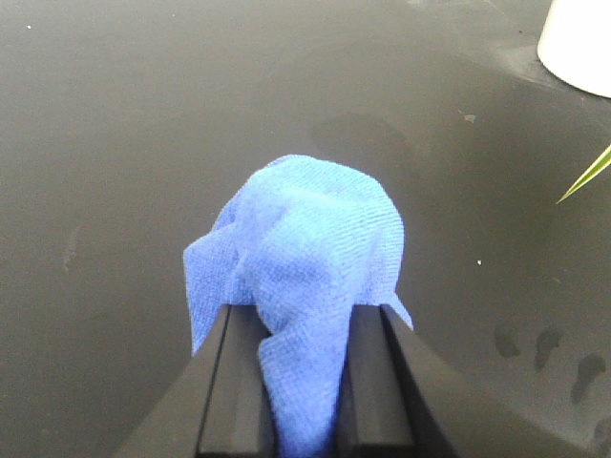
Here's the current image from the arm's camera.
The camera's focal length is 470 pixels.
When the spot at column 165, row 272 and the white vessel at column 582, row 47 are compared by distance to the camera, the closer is the spot at column 165, row 272.
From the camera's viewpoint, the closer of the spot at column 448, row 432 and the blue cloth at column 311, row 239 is the spot at column 448, row 432.
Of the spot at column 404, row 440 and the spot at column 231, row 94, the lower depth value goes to the spot at column 404, row 440.
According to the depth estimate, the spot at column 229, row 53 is 20.9 inches from the camera.
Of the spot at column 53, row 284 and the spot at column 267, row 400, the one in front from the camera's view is the spot at column 267, row 400.
